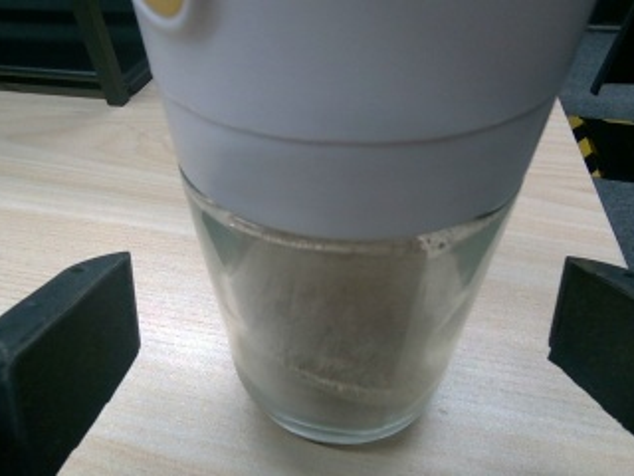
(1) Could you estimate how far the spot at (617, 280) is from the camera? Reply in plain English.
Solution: The estimated depth of the spot at (617, 280) from the camera is 8 centimeters.
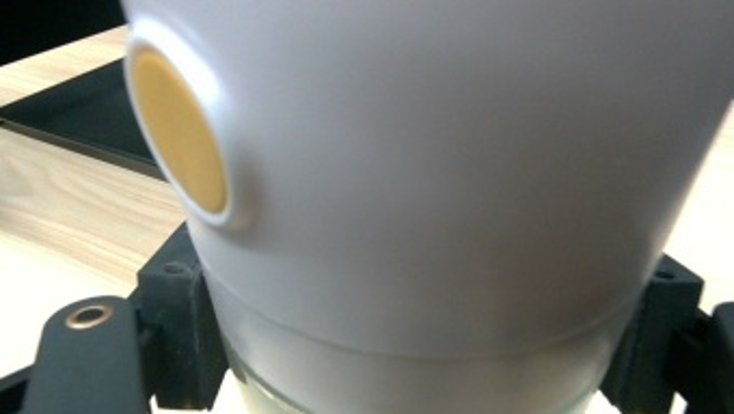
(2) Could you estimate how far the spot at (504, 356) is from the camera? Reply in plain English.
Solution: The estimated depth of the spot at (504, 356) from the camera is 6 centimeters.
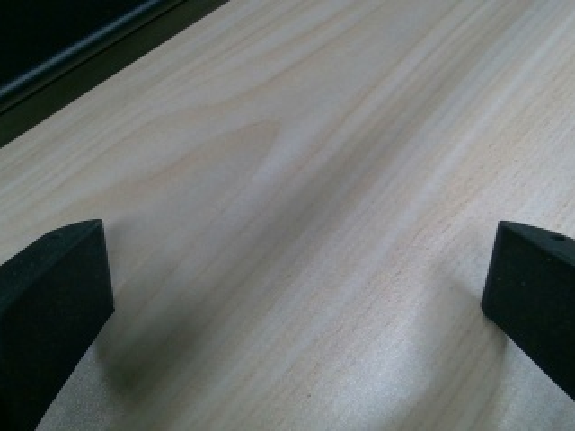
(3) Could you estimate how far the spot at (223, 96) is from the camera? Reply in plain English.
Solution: The estimated depth of the spot at (223, 96) from the camera is 17 centimeters.
